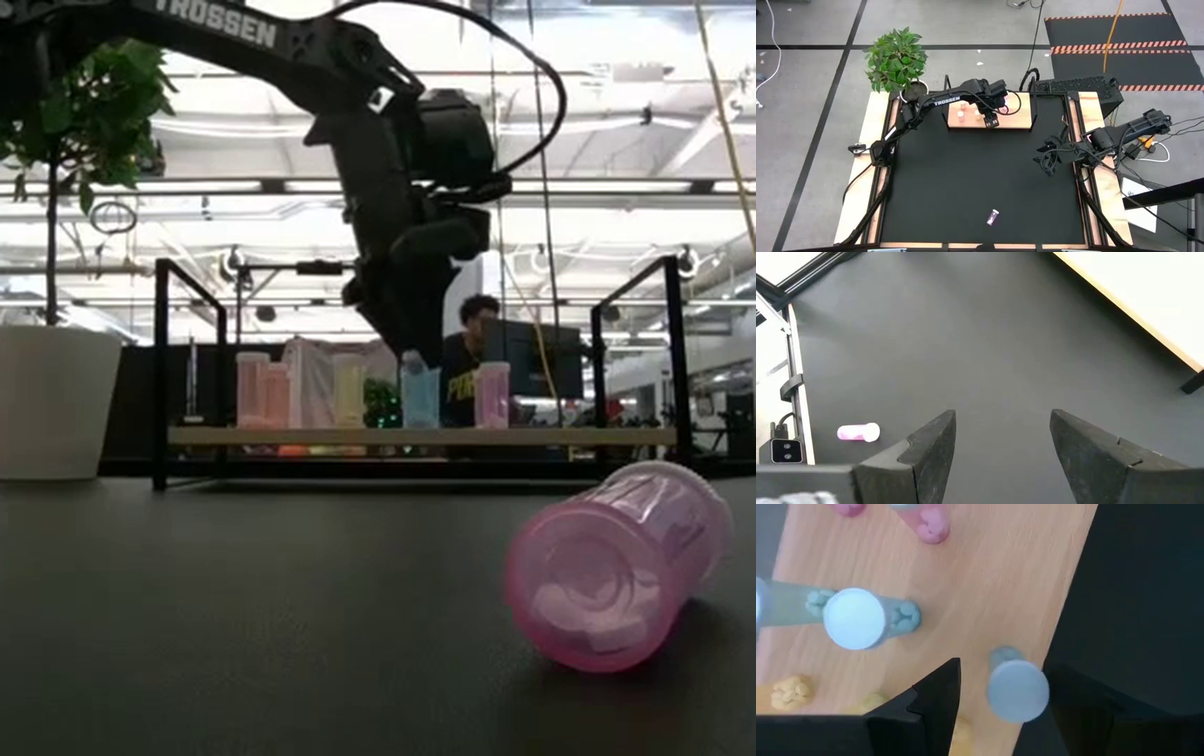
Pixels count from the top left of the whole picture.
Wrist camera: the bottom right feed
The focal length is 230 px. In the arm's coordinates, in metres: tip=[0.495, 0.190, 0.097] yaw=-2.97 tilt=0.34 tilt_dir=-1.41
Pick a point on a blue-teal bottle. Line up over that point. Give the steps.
Blue-teal bottle: at (1016, 687)
Spot straight below the gripper: (1002, 671)
Gap right in the image: about 0.003 m
Gap up in the image: about -0.001 m
Image right, in the arm's axes = (cos(yaw), sin(yaw)) = (cos(-2.97), sin(-2.97)) = (-0.985, -0.171)
Image up, in the arm's axes = (-sin(yaw), cos(yaw)) = (0.171, -0.985)
Move = gap right * image right + gap up * image up = 0.003 * (-0.985, -0.171) + (-0.001) * (0.171, -0.985) = (-0.003, 0.000) m
Target = tip + move = (0.495, 0.190) + (-0.003, 0.000) = (0.492, 0.190) m
Distance to move = sqrt((-0.003)^2 + 0.000^2) = 0.003 m
Already lined up (within 0.02 m)? 0.003 < 0.02, so yes
